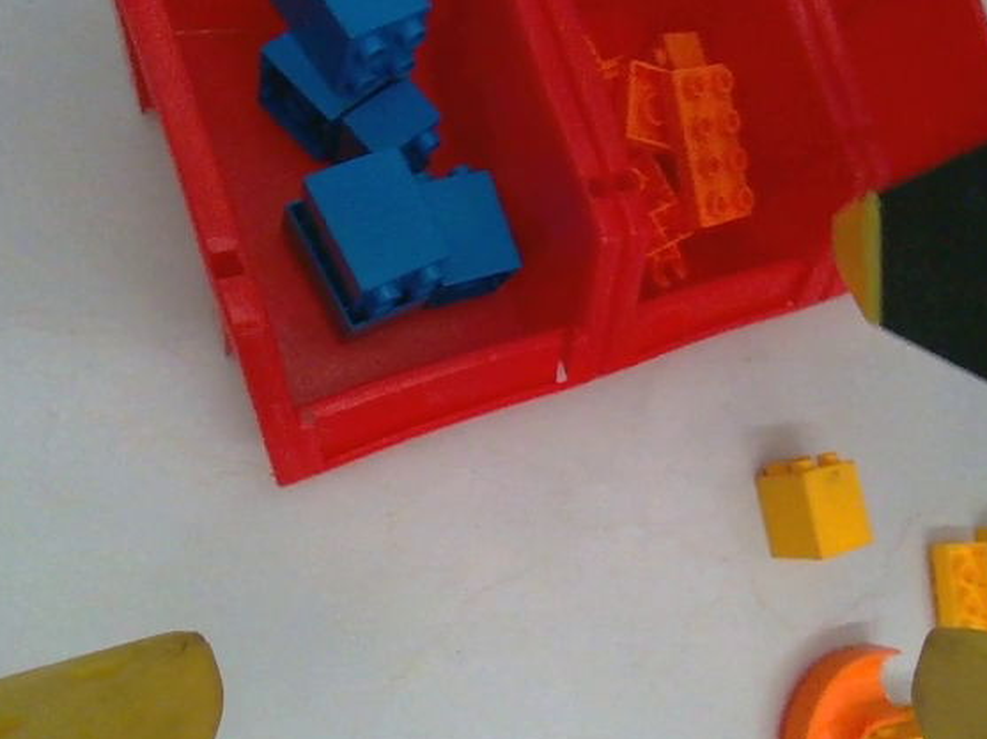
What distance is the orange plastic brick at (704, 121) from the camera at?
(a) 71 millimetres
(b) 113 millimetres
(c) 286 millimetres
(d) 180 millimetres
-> c
